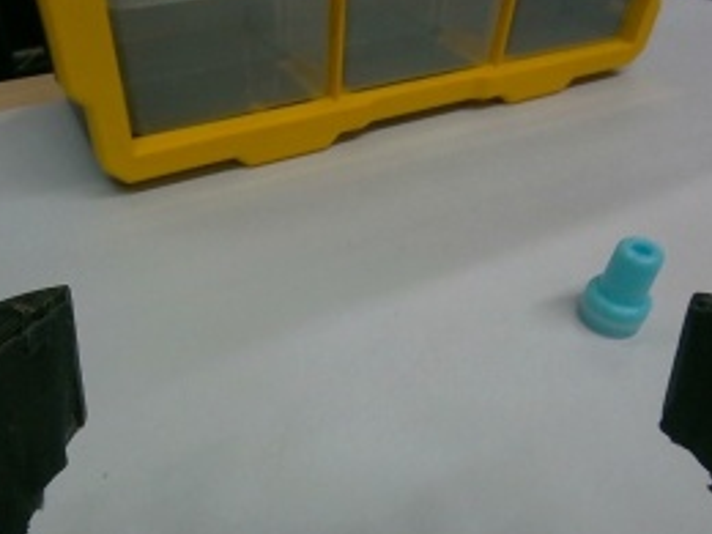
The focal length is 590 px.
Operator: How far away from the viewer does the point at [17, 425] sit in centimetres? Leave out the unit.
Robot: 7.0
Operator: Report the point-to-point distance between the point at [23, 286] and the point at [17, 425]. Report lengths in centimetres. Leave out the unit.
Robot: 20.5
Operator: Is the point at [609, 387] nearer to the camera than the point at [677, 256], or the other way round?
Robot: point at [609, 387]
